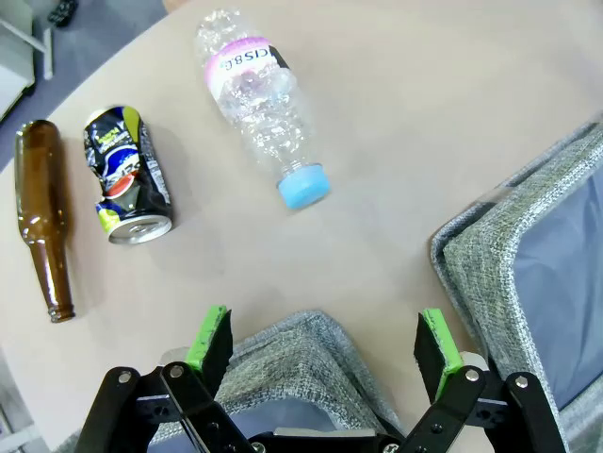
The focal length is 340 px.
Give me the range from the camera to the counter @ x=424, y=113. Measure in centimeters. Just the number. 23.7
